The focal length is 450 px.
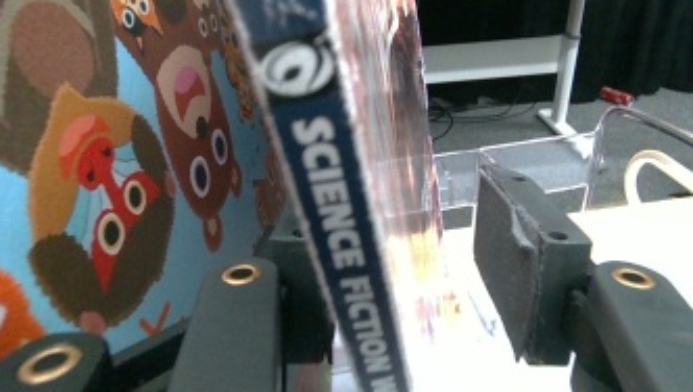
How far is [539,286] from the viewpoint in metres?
0.075

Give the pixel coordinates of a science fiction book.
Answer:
(337, 240)

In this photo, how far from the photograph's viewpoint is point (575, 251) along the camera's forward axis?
0.072 meters

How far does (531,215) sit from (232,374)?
0.184ft

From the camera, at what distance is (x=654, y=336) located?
56mm

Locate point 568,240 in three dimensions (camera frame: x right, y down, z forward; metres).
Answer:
(0.036, 0.007, 0.073)

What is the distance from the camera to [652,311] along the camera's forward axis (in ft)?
0.200

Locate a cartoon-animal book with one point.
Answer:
(82, 136)

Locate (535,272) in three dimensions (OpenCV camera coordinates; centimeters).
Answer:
(3.2, 1.3, 7.5)

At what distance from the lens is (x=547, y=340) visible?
0.258 feet

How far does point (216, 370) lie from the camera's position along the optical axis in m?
0.055

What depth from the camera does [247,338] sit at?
6.0 centimetres

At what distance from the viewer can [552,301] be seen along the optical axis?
0.249 feet

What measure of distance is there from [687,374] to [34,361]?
0.256 ft
